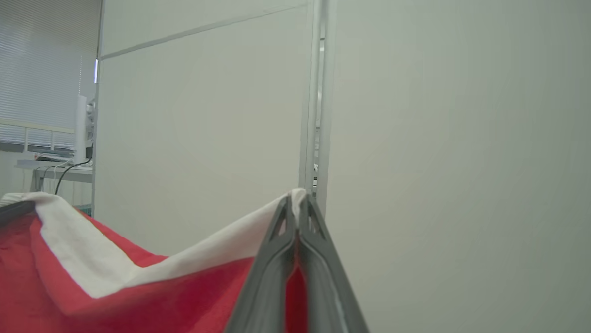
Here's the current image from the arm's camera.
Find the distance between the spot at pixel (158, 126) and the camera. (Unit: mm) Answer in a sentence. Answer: The estimated depth of the spot at pixel (158, 126) from the camera is 870 mm.
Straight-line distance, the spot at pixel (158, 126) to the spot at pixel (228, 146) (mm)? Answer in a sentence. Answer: From the spot at pixel (158, 126) to the spot at pixel (228, 146) it is 320 mm.
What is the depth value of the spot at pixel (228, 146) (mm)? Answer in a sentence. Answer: Relative to the camera, the spot at pixel (228, 146) sits at a depth of 739 mm.
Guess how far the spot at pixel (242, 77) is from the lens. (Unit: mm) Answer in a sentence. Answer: The distance between the camera and the spot at pixel (242, 77) comes out to 723 mm.
